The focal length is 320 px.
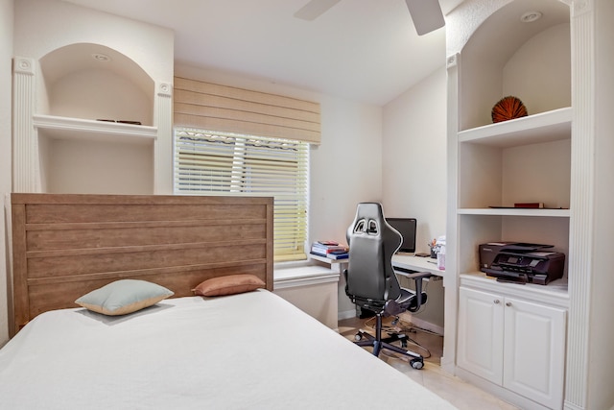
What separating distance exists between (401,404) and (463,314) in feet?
5.43

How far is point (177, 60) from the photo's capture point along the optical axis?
2.77 m

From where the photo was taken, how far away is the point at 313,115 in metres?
3.46

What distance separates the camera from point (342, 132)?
372cm

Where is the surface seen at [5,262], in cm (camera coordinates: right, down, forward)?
(-178, 34, 188)

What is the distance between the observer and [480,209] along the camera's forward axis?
7.59ft

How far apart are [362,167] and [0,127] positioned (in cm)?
316

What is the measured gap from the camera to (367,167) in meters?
3.90

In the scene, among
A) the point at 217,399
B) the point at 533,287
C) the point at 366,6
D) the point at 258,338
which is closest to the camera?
the point at 217,399

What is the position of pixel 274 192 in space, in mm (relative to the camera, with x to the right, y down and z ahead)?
(-342, -133, 3389)

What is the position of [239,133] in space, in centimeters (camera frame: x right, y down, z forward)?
(-66, -69, 310)

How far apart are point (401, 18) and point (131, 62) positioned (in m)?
2.11

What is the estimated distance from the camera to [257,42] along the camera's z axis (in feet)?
8.82

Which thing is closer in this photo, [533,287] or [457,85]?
[533,287]

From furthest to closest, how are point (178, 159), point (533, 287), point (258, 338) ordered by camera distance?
point (178, 159), point (533, 287), point (258, 338)

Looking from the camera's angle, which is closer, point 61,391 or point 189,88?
point 61,391

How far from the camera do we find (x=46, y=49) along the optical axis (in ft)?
6.67

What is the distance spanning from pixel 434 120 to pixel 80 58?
3.13m

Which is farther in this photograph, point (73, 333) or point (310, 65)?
point (310, 65)

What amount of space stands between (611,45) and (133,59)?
3.04 m

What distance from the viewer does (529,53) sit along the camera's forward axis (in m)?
2.51

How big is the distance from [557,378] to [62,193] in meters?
3.41

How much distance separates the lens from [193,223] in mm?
2404
